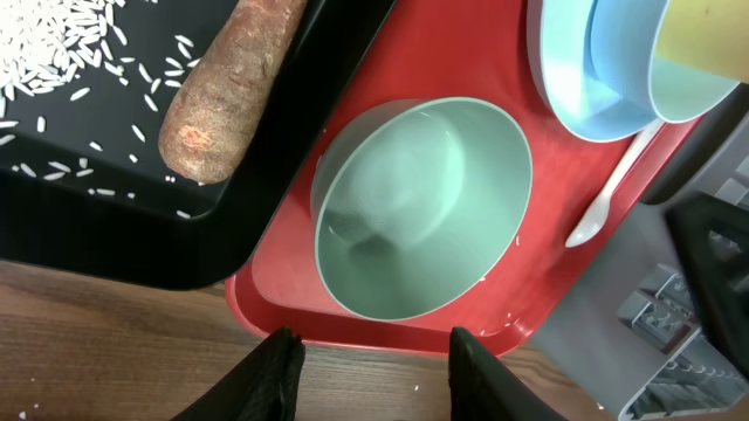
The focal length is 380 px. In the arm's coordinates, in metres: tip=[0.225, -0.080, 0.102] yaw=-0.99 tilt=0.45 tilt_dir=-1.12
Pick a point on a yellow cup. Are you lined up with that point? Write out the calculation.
Yellow cup: at (703, 40)
Going straight down, the gripper lands at: (273, 176)
Offset right in the picture: about 0.206 m
Offset up in the picture: about 0.061 m
Picture right, in the arm's axes = (cos(yaw), sin(yaw)) = (cos(-0.99), sin(-0.99)) = (0.549, -0.836)
Picture up, in the arm's axes = (-sin(yaw), cos(yaw)) = (0.836, 0.549)
Move = offset right * picture right + offset up * picture up = 0.206 * (0.549, -0.836) + 0.061 * (0.836, 0.549) = (0.164, -0.139) m
Goal = tip + move = (0.225, -0.080) + (0.164, -0.139) = (0.389, -0.219) m
Length of the move = sqrt(0.164^2 + (-0.139)^2) = 0.215 m
Lined up (within 0.02 m)? 0.215 >= 0.02, so no
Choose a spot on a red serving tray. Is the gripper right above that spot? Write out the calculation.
Red serving tray: at (448, 48)
Going straight down, the gripper lands at: (273, 176)
Offset right in the picture: about 0.095 m
Offset up in the picture: about 0.055 m
Picture right, in the arm's axes = (cos(yaw), sin(yaw)) = (cos(-0.99), sin(-0.99)) = (0.549, -0.836)
Picture up, in the arm's axes = (-sin(yaw), cos(yaw)) = (0.836, 0.549)
Move = offset right * picture right + offset up * picture up = 0.095 * (0.549, -0.836) + 0.055 * (0.836, 0.549) = (0.098, -0.049) m
Goal = tip + move = (0.225, -0.080) + (0.098, -0.049) = (0.323, -0.129) m
Length of the move = sqrt(0.098^2 + (-0.049)^2) = 0.110 m
Lined up (within 0.02 m)? 0.110 >= 0.02, so no
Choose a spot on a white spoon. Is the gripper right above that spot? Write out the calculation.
White spoon: at (591, 222)
Going straight down, the gripper lands at: (273, 176)
Offset right in the picture: about 0.255 m
Offset up in the picture: about -0.086 m
Picture right, in the arm's axes = (cos(yaw), sin(yaw)) = (cos(-0.99), sin(-0.99)) = (0.549, -0.836)
Picture up, in the arm's axes = (-sin(yaw), cos(yaw)) = (0.836, 0.549)
Move = offset right * picture right + offset up * picture up = 0.255 * (0.549, -0.836) + (-0.086) * (0.836, 0.549) = (0.068, -0.260) m
Goal = tip + move = (0.225, -0.080) + (0.068, -0.260) = (0.293, -0.340) m
Length of the move = sqrt(0.068^2 + (-0.260)^2) = 0.269 m
Lined up (within 0.02 m)? 0.269 >= 0.02, so no
